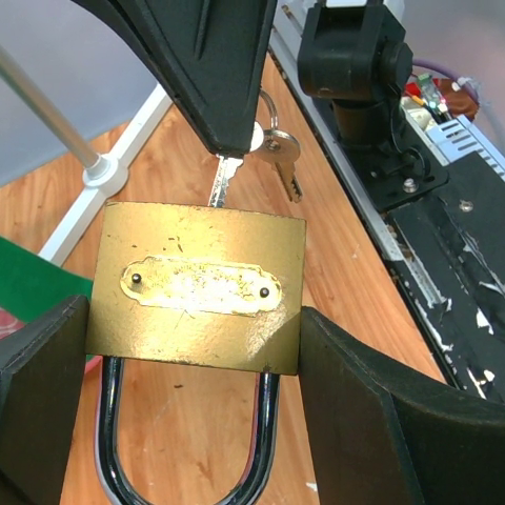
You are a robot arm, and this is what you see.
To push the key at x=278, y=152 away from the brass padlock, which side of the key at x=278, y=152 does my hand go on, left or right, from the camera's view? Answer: left
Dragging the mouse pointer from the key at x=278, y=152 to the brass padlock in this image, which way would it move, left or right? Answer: left
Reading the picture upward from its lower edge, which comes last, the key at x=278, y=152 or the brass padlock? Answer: the key
